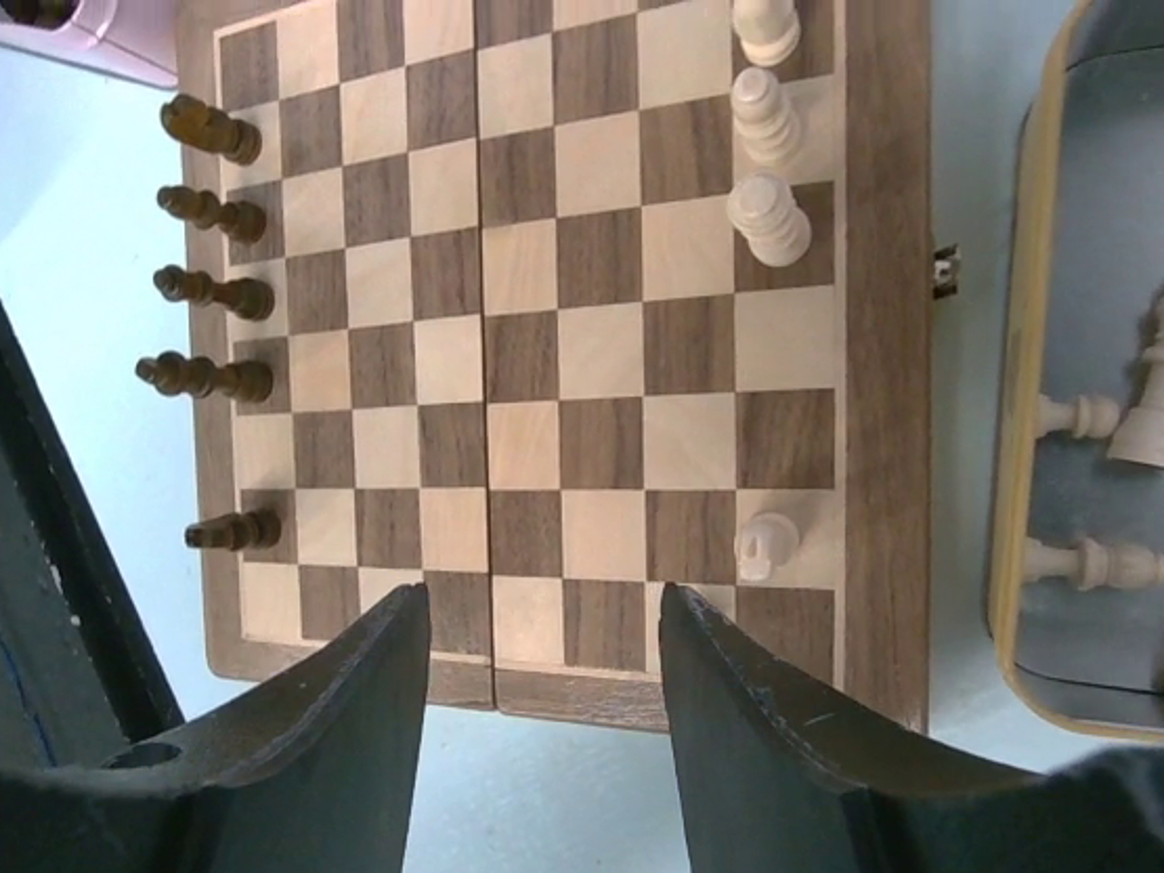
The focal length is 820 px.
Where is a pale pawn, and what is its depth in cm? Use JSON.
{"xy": [766, 124], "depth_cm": 22.1}
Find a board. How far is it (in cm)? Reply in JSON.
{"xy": [552, 382], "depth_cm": 28.0}
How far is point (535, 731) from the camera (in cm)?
32.1
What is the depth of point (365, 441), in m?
0.31
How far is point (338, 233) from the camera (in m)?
0.31
